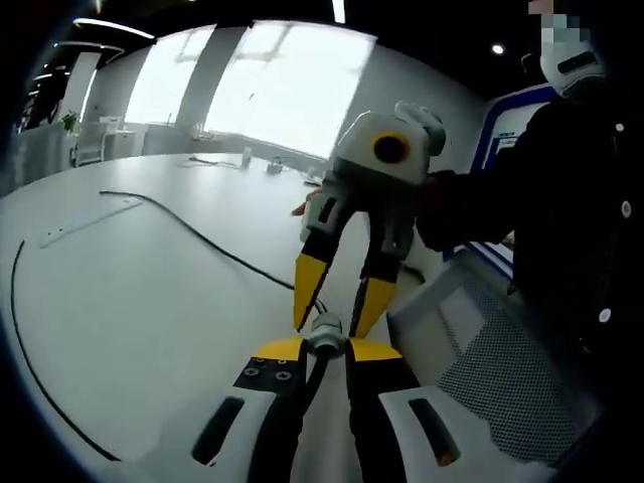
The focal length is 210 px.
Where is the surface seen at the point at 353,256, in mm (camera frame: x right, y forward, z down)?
(68, 507, 31)

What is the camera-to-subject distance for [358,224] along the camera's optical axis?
79.0 cm

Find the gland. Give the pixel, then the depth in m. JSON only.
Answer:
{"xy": [326, 332], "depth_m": 0.116}

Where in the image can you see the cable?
(309, 381)

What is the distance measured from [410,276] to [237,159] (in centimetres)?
222.9

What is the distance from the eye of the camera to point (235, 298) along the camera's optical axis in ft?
0.831

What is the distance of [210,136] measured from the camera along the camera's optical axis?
2178mm

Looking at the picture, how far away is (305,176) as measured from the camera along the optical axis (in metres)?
1.588

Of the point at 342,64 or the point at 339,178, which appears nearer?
the point at 339,178

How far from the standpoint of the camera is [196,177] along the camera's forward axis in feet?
2.208

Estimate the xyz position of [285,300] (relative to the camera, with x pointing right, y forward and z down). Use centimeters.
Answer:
(-5.6, 28.6, 8.0)

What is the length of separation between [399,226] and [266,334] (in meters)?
0.182

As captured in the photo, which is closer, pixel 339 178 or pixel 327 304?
pixel 339 178

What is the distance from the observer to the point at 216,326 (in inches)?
7.90

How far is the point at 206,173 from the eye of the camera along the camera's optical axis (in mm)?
777

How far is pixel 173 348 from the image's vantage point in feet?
0.492

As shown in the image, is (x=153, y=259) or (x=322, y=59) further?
(x=322, y=59)

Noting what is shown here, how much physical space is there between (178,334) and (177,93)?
3730 mm

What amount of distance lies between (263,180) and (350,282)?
0.771 m
